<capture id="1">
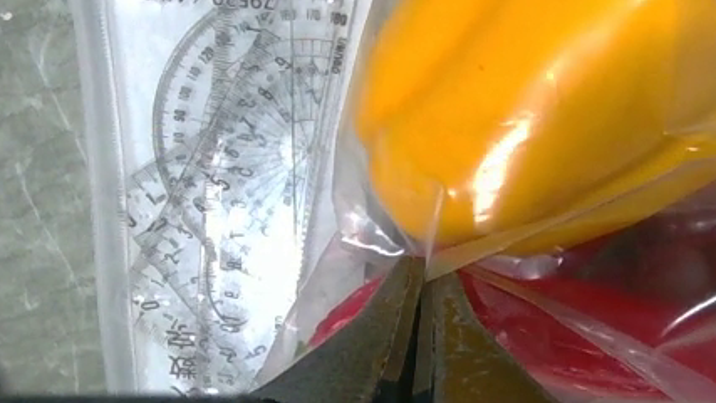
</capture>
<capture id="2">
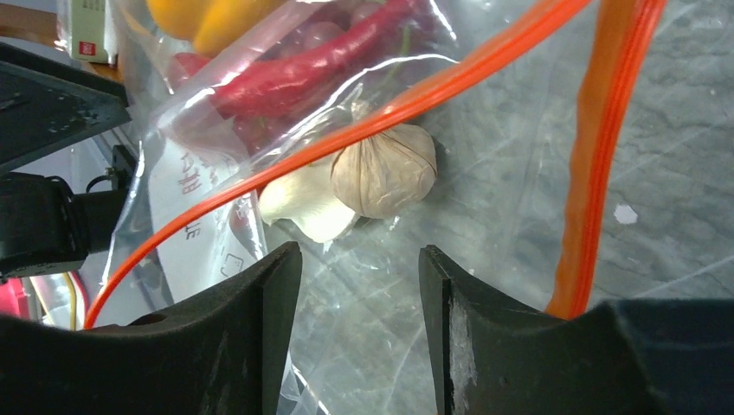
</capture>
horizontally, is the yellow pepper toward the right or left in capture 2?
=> left
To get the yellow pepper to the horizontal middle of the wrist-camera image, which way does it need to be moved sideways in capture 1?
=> left
